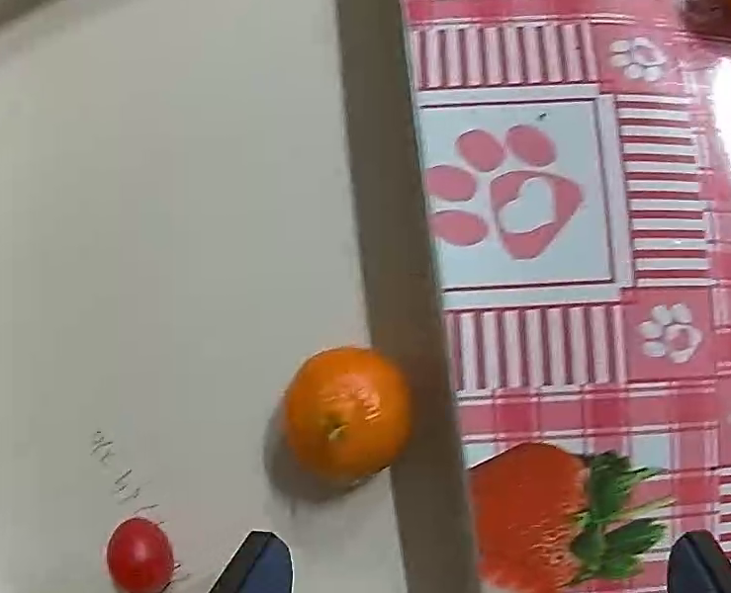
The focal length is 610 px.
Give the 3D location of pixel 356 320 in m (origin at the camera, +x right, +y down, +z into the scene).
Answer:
(-0.003, 0.007, 0.186)

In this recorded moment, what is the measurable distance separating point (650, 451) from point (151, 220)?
0.596 feet

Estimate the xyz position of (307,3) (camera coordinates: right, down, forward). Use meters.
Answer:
(-0.025, -0.108, 0.205)

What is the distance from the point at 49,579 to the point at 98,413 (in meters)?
0.073

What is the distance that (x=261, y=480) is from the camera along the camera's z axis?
18.6cm

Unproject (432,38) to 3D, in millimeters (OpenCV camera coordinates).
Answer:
(20, -90, 198)

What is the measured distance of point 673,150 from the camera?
17.6 centimetres

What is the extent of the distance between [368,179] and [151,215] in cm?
7.7

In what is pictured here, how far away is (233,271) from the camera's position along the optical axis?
0.196 m

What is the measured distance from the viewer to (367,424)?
15.4 centimetres

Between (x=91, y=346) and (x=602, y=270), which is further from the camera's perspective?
(x=91, y=346)

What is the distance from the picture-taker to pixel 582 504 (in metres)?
0.168

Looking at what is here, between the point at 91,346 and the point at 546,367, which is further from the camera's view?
the point at 91,346

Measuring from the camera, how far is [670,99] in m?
0.179

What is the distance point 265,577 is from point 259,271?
114 millimetres

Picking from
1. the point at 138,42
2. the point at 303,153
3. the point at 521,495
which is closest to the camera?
the point at 521,495

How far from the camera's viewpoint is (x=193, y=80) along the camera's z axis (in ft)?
0.687

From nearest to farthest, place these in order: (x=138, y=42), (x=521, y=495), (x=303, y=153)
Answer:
1. (x=521, y=495)
2. (x=303, y=153)
3. (x=138, y=42)

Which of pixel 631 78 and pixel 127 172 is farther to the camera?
pixel 127 172

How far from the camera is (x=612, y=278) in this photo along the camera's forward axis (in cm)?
17.5

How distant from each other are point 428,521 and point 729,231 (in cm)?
13.4

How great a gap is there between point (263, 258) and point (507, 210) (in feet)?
0.257

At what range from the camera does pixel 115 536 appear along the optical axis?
0.176 meters
